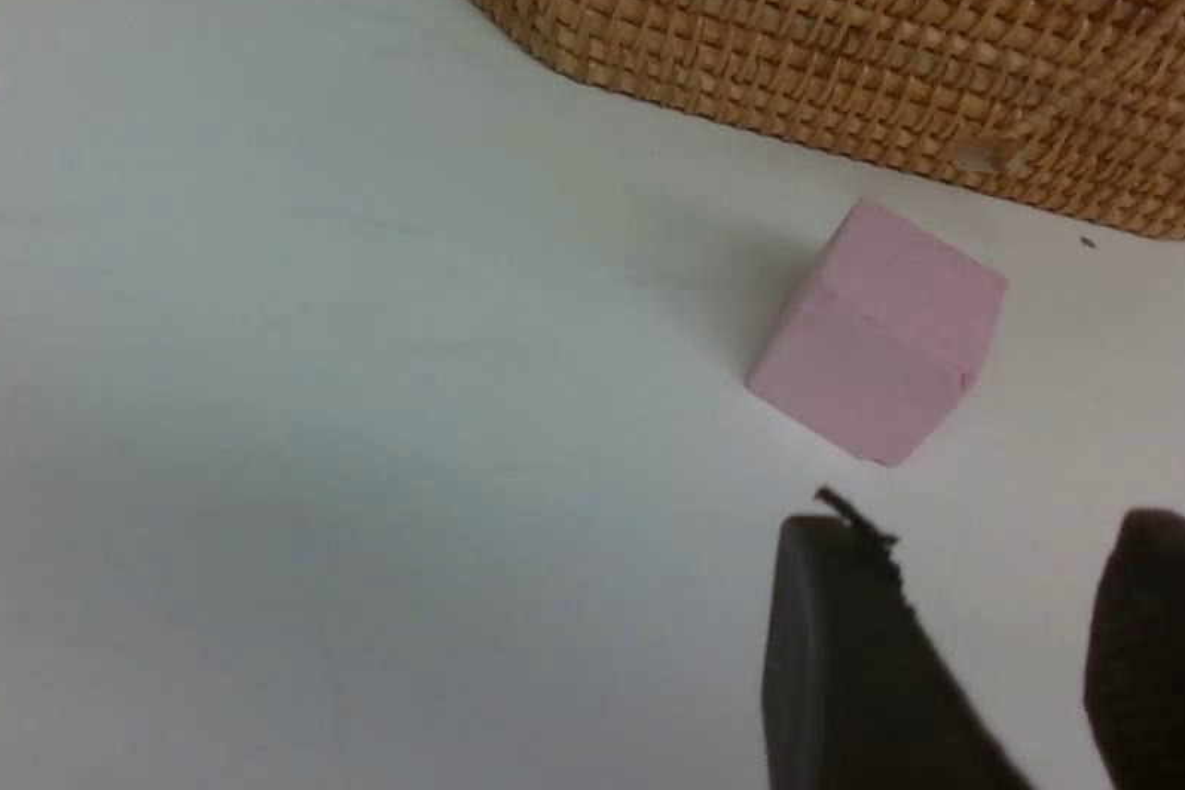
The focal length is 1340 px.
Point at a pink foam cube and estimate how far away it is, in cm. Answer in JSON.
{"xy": [870, 363], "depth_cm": 25.8}
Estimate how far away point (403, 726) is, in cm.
20.6
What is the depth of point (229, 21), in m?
0.307
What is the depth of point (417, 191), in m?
0.288
